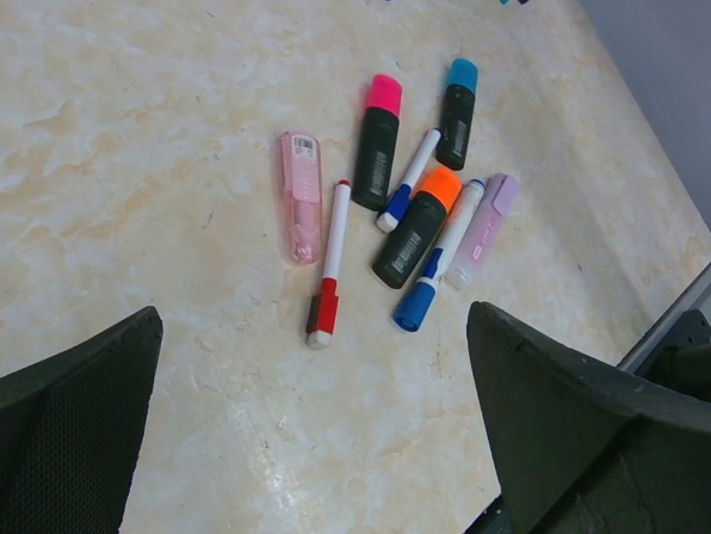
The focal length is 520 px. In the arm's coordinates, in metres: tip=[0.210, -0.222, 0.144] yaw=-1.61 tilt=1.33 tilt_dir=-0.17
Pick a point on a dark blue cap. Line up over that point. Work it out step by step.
Dark blue cap: at (412, 308)
Where the gripper would land: (187, 384)
Offset right in the picture ≈ 0.134 m
Offset up in the picture ≈ 0.056 m
Picture right, in the arm's axes = (cos(yaw), sin(yaw)) = (cos(-1.61), sin(-1.61)) = (-0.039, -0.999)
Picture up, in the arm's axes = (-sin(yaw), cos(yaw)) = (0.999, -0.039)
Move = offset right * picture right + offset up * picture up = 0.134 * (-0.039, -0.999) + 0.056 * (0.999, -0.039) = (0.051, -0.136) m
Target = tip + move = (0.210, -0.222) + (0.051, -0.136) = (0.261, -0.358) m
Length of the move = sqrt(0.051^2 + (-0.136)^2) = 0.145 m
Lined up before the move (within 0.02 m)? 0.145 >= 0.02, so no
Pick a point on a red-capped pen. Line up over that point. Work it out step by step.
Red-capped pen: at (325, 301)
Where the gripper would land: (187, 384)
Offset right in the picture ≈ 0.070 m
Offset up in the picture ≈ 0.051 m
Picture right, in the arm's axes = (cos(yaw), sin(yaw)) = (cos(-1.61), sin(-1.61)) = (-0.039, -0.999)
Picture up, in the arm's axes = (-sin(yaw), cos(yaw)) = (0.999, -0.039)
Move = offset right * picture right + offset up * picture up = 0.070 * (-0.039, -0.999) + 0.051 * (0.999, -0.039) = (0.048, -0.072) m
Target = tip + move = (0.210, -0.222) + (0.048, -0.072) = (0.258, -0.294) m
Length of the move = sqrt(0.048^2 + (-0.072)^2) = 0.087 m
Lined up before the move (within 0.02 m)? 0.087 >= 0.02, so no
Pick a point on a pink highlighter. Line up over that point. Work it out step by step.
Pink highlighter: at (300, 147)
Where the gripper would land: (187, 384)
Offset right in the picture ≈ 0.049 m
Offset up in the picture ≈ 0.146 m
Picture right, in the arm's axes = (cos(yaw), sin(yaw)) = (cos(-1.61), sin(-1.61)) = (-0.039, -0.999)
Picture up, in the arm's axes = (-sin(yaw), cos(yaw)) = (0.999, -0.039)
Move = offset right * picture right + offset up * picture up = 0.049 * (-0.039, -0.999) + 0.146 * (0.999, -0.039) = (0.144, -0.055) m
Target = tip + move = (0.210, -0.222) + (0.144, -0.055) = (0.354, -0.277) m
Length of the move = sqrt(0.144^2 + (-0.055)^2) = 0.154 m
Lined up before the move (within 0.02 m)? 0.154 >= 0.02, so no
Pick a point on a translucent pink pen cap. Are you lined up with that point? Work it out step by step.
Translucent pink pen cap: at (384, 92)
Where the gripper would land: (187, 384)
Offset right in the picture ≈ 0.114 m
Offset up in the picture ≈ 0.213 m
Picture right, in the arm's axes = (cos(yaw), sin(yaw)) = (cos(-1.61), sin(-1.61)) = (-0.039, -0.999)
Picture up, in the arm's axes = (-sin(yaw), cos(yaw)) = (0.999, -0.039)
Move = offset right * picture right + offset up * picture up = 0.114 * (-0.039, -0.999) + 0.213 * (0.999, -0.039) = (0.208, -0.122) m
Target = tip + move = (0.210, -0.222) + (0.208, -0.122) = (0.418, -0.344) m
Length of the move = sqrt(0.208^2 + (-0.122)^2) = 0.241 m
Lined up (within 0.02 m)? 0.241 >= 0.02, so no
